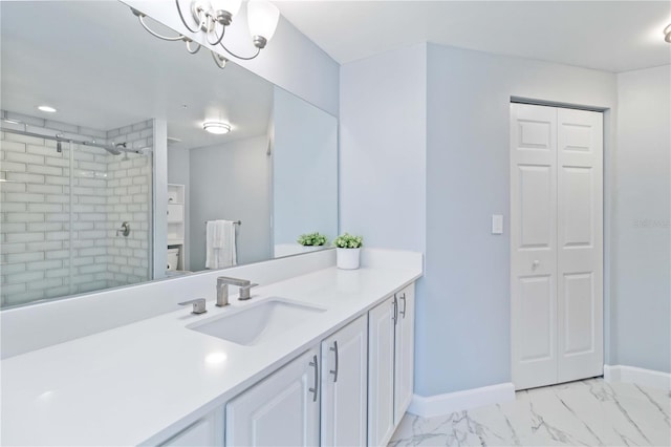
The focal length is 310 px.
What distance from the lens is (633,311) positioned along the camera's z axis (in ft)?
7.70

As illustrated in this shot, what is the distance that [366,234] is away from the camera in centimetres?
212

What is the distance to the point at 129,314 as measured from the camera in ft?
3.25

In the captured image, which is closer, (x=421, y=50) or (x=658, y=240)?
(x=421, y=50)

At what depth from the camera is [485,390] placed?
6.66ft

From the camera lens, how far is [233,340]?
116cm

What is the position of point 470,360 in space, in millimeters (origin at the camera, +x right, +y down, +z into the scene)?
(864, 877, 2014)

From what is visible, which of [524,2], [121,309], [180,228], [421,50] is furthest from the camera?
[421,50]

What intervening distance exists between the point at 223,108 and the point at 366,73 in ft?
3.69

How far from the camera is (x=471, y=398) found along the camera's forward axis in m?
1.99

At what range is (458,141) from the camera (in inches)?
77.5

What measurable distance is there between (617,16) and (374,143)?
1429 mm

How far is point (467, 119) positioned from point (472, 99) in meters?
0.14

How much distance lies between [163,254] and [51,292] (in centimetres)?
33

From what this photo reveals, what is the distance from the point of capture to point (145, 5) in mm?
1037

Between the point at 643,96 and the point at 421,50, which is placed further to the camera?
the point at 643,96

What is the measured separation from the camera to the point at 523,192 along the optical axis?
7.14ft

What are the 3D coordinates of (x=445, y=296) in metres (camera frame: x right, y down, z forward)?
(0.69, 0.46, 1.96)

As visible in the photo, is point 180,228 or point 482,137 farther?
point 482,137

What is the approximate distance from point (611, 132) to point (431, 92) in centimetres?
153

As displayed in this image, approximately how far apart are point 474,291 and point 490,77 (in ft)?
4.56

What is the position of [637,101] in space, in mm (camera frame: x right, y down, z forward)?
(2229, -900, 2314)

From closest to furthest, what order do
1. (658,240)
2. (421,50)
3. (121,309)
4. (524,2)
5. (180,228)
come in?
(121,309) → (180,228) → (524,2) → (421,50) → (658,240)
